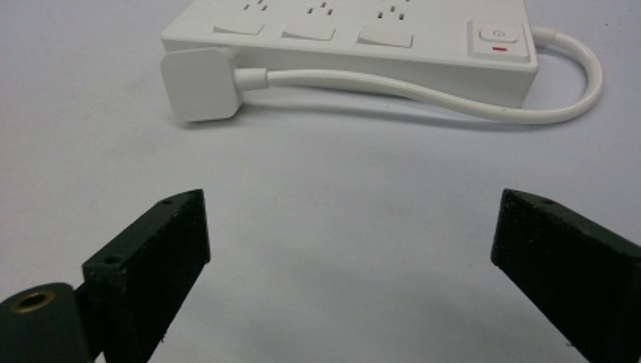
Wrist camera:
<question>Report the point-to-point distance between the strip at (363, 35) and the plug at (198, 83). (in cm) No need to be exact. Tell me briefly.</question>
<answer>roughly 9 cm</answer>
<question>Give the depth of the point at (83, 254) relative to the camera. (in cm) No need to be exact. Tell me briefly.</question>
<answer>Estimated at 14 cm.</answer>
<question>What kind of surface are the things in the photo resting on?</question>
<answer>A plain, pale, flat surface</answer>
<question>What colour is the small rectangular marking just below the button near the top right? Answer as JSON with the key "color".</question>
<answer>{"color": "red"}</answer>
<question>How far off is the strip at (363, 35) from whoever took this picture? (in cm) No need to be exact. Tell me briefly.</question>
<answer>18 cm, roughly.</answer>
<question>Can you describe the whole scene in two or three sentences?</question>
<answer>A white power strip with several outlets and switches sits at the top of the view, with its cable looping around from the right and ending in a plug in front of it. Two black gripper fingers reach in from the lower left and lower right. The area between the fingers is empty.</answer>
